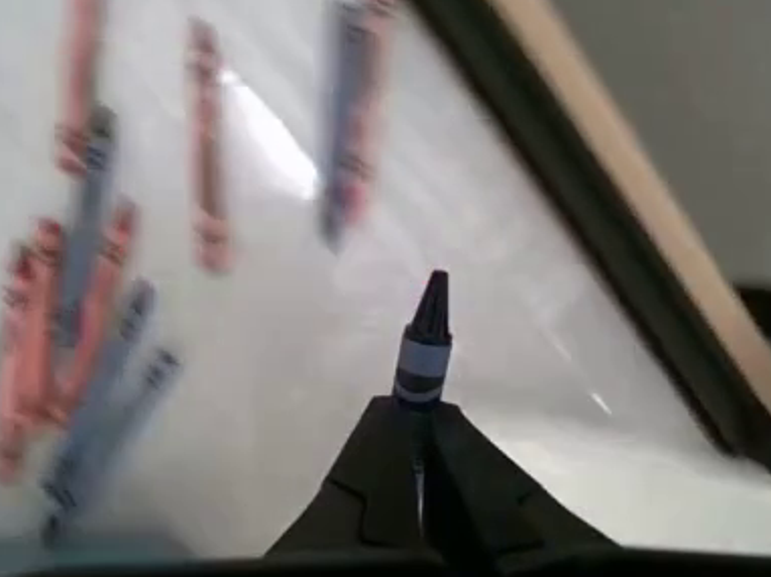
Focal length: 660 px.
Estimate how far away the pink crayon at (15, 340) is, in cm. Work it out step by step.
True size ≈ 9.2 cm
Endpoints: (5, 481), (23, 246)
Size in pixels = √((23 − 5)² + (481 − 246)²) = 236 px
Depth = focal length × true size / size in pixels = 660 × 9.2 / 236 = 25.7 cm
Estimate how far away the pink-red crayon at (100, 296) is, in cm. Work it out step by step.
True size ≈ 8.8 cm
Endpoints: (62, 422), (129, 202)
Size in pixels = √((129 − 62)² + (422 − 202)²) = 230 px
Depth = focal length × true size / size in pixels = 660 × 8.8 / 230 = 25.3 cm
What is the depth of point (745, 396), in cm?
26.2
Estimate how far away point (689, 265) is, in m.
0.26
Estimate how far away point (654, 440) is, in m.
0.28
